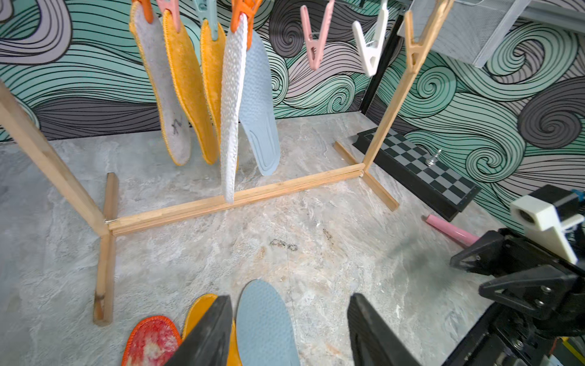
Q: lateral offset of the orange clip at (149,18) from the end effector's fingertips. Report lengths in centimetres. Approximately 16.1 centimetres left.
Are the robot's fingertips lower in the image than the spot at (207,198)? Yes.
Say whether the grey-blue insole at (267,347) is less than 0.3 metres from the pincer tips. yes
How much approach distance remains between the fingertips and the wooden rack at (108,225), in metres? Estimated 0.209 metres.
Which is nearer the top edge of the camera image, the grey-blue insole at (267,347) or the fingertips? The fingertips are closer to the top edge than the grey-blue insole at (267,347).
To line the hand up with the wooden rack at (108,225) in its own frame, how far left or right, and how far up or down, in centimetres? You'd move 29.5 centimetres left and 11.6 centimetres down.
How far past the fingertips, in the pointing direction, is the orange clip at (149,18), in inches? 9.1 inches along the approach axis.
